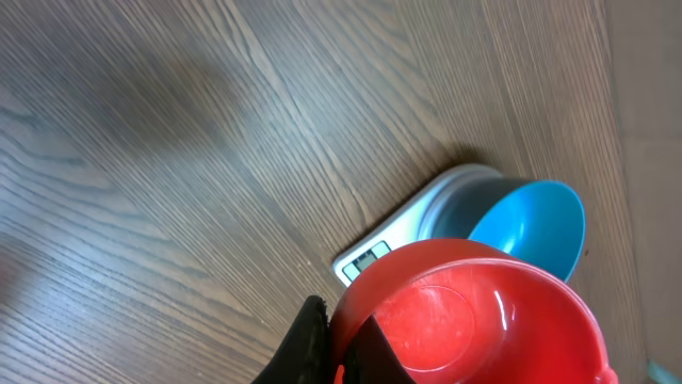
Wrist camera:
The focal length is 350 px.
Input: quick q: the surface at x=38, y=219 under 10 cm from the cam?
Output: no
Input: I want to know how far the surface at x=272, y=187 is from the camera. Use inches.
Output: The surface at x=272, y=187 sits about 12.6 in away.
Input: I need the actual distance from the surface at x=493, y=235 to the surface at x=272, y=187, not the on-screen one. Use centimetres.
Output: I'd say 25.8 cm.
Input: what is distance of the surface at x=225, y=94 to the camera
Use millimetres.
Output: 280 mm from the camera.
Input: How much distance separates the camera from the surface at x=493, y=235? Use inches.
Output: 15.7 in or so.
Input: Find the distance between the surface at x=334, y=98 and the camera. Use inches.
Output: Roughly 12.4 in from the viewpoint.
